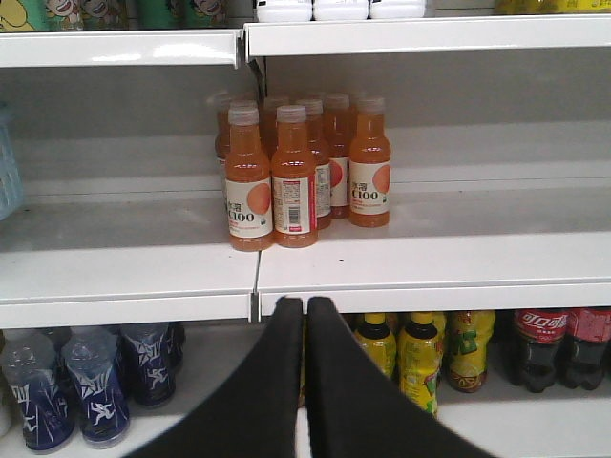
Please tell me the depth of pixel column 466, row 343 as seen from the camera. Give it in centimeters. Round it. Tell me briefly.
Estimated at 77cm.
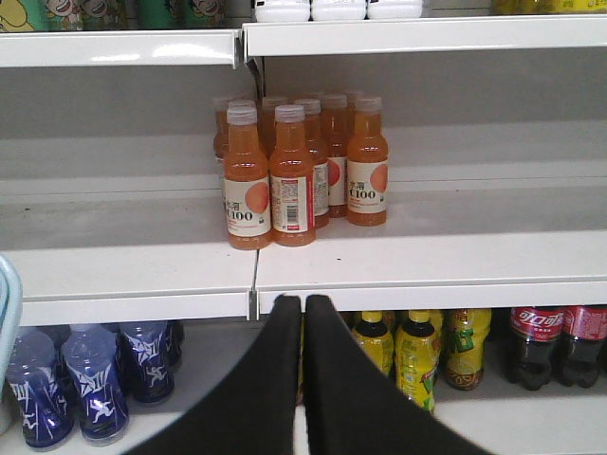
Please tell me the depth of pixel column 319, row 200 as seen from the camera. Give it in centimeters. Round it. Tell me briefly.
Estimated at 71cm.
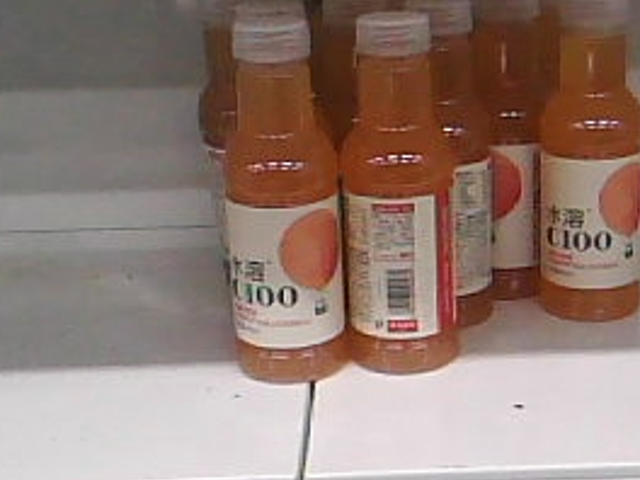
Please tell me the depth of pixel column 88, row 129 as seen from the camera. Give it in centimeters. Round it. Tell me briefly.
Estimated at 88cm.
